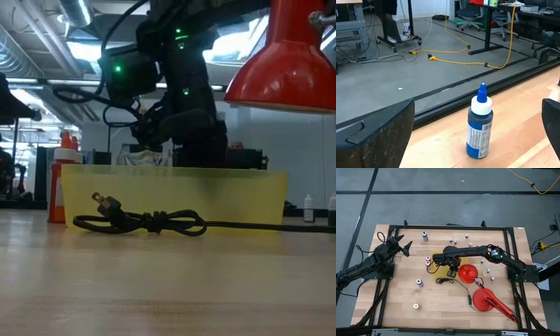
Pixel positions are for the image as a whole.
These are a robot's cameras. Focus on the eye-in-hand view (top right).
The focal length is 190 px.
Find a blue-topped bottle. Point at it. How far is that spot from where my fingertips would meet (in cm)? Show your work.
Where the fingertips would meet: at (479, 108), depth ≈ 11.0 cm
Blue-topped bottle: at (479, 122), depth ≈ 24.8 cm
Ahead = object depth − fingertip depth = 24.8 − 11.0 = 13.8 cm
Right of the fingertips ≈ 1.3 cm
Down from the fingertips ≈ 4.3 cm
Total distance = √(ahead² + right² + down²) = √(13.8² + 1.3² + 4.3²) = 14.5 cm
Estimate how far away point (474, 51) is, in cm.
302.6
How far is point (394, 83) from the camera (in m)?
2.080
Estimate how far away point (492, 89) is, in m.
0.443
